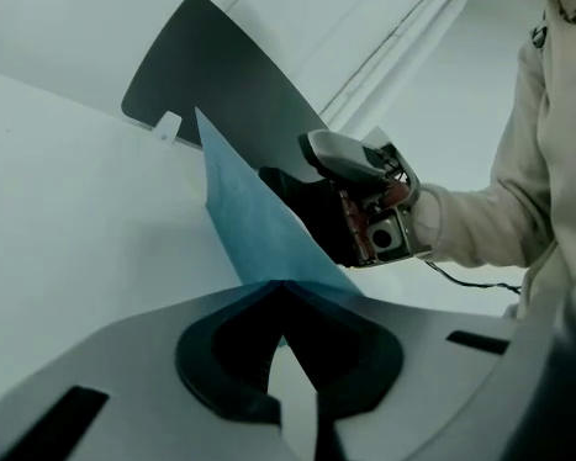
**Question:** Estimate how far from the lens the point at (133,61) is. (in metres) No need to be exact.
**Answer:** 0.18 m from the camera.

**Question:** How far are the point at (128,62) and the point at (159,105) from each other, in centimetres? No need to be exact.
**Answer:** Straight line: 10 cm.

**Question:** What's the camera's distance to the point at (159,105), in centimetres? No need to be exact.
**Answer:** Close to 24 cm.

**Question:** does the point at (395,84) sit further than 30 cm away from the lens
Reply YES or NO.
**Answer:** YES

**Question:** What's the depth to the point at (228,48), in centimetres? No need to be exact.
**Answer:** 22 cm.

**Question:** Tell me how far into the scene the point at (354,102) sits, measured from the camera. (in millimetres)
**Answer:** The camera is 570 mm from the point at (354,102).

